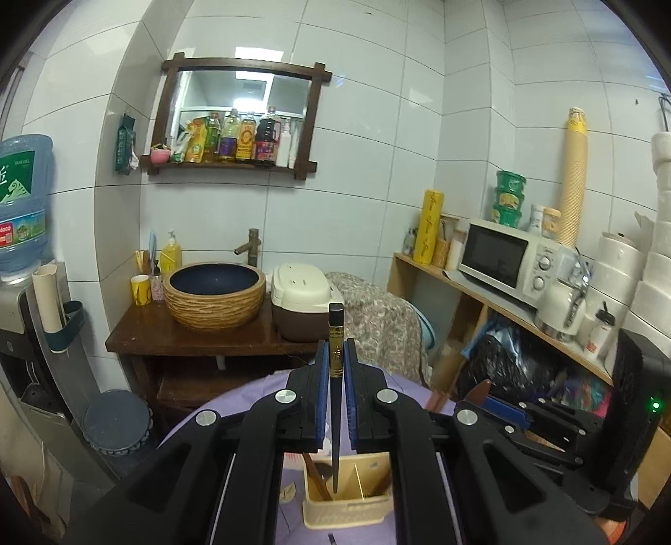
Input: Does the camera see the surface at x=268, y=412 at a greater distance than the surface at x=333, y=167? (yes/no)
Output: No
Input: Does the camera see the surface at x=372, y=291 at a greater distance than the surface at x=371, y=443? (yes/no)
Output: Yes
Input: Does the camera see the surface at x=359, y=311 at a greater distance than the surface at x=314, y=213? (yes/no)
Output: No
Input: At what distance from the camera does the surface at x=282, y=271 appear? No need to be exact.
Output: Approx. 87 cm
